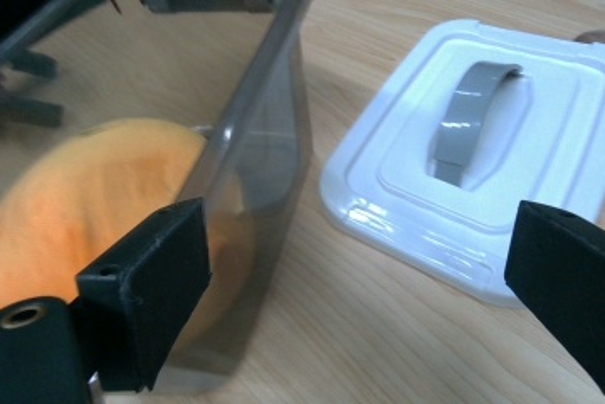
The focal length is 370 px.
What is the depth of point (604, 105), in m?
0.263
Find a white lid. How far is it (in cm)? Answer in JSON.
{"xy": [557, 120], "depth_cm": 27.1}
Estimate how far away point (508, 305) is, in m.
0.205
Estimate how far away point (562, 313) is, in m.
0.079
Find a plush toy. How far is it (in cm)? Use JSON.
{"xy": [111, 175], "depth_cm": 16.4}
